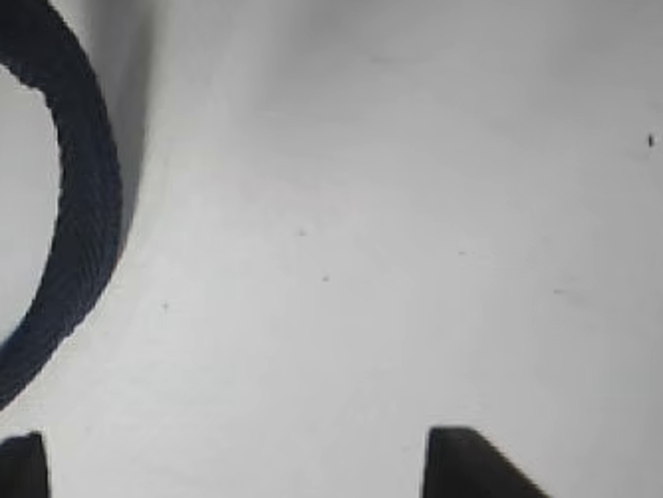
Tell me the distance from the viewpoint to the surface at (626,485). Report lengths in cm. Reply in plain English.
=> Its depth is about 23.9cm.
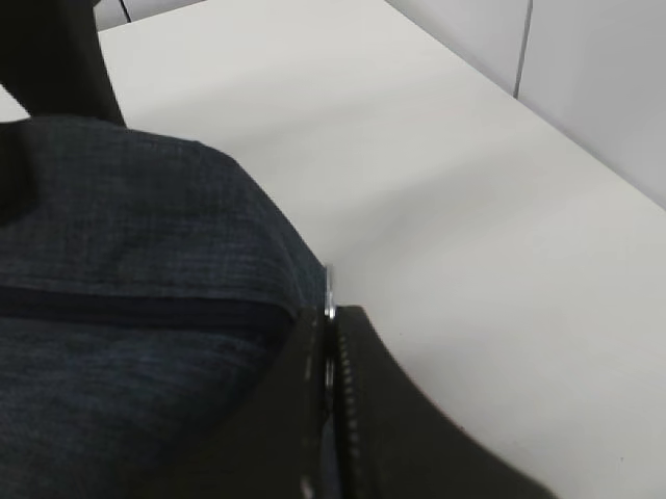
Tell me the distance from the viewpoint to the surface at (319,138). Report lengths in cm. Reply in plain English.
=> Its depth is about 44.6cm.
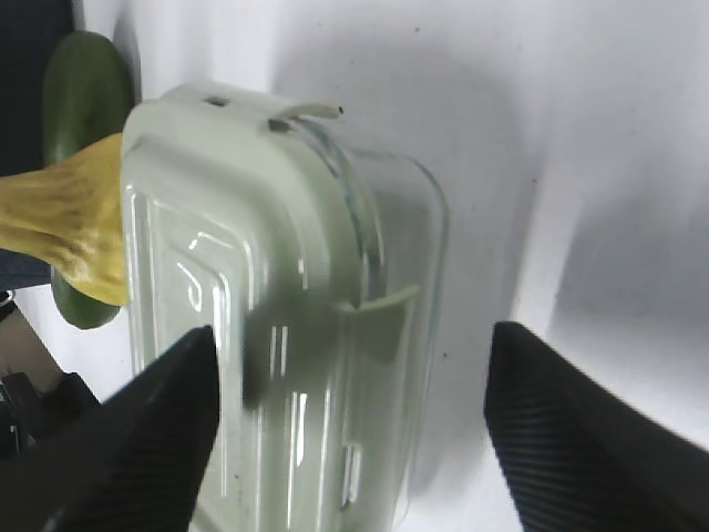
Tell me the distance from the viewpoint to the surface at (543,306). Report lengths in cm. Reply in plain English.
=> Its depth is about 13.6cm.
